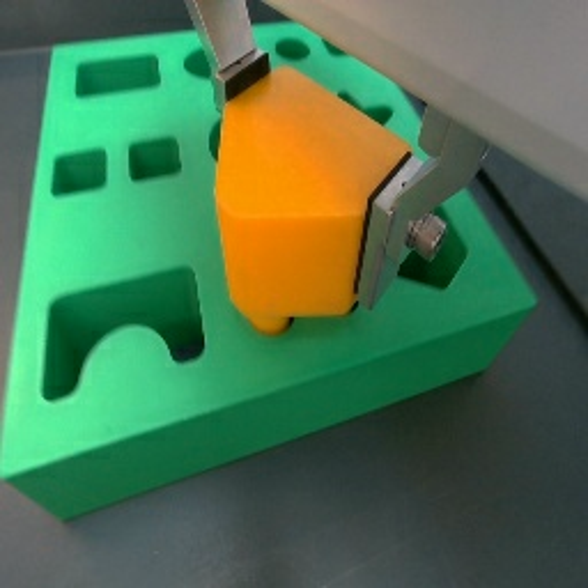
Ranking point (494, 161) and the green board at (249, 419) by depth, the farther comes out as point (494, 161).
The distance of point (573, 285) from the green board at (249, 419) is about 8.6 inches.
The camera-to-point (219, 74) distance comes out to 5.0 inches.
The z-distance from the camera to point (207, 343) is 5.8 inches.
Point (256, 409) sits 5.7 inches from the camera.
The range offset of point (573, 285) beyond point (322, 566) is 2.8 inches.
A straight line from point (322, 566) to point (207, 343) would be 3.5 inches long.
